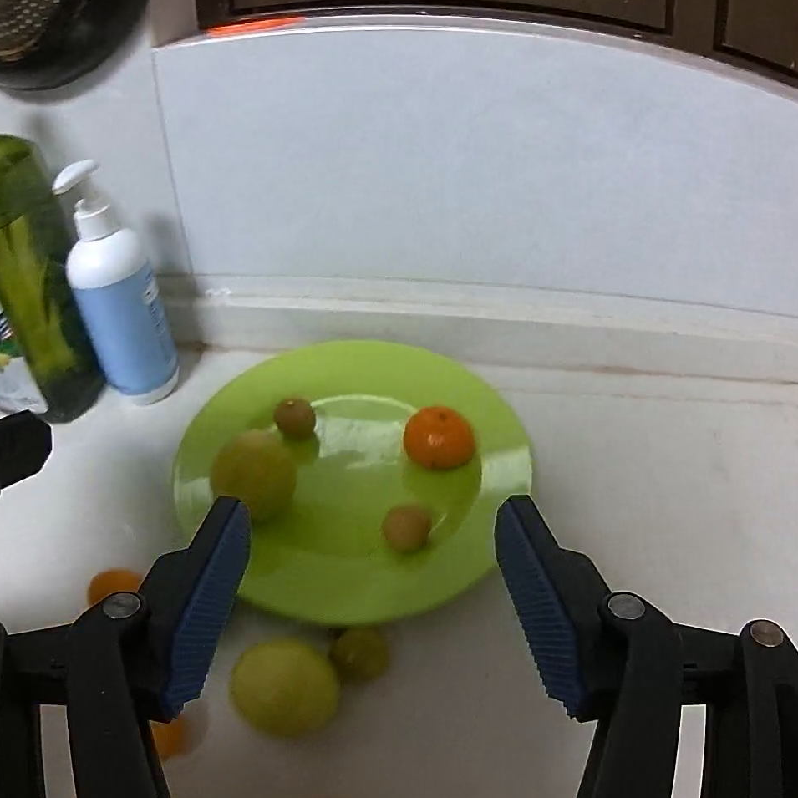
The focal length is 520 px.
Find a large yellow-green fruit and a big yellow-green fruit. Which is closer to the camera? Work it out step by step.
Large yellow-green fruit: at (284, 684), depth ≈ 18.1 cm
Big yellow-green fruit: at (251, 471), depth ≈ 26.6 cm
Depths: 18.1 < 26.6
Closer: large yellow-green fruit
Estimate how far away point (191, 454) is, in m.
0.309
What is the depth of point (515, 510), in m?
0.107
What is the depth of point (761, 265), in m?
0.322
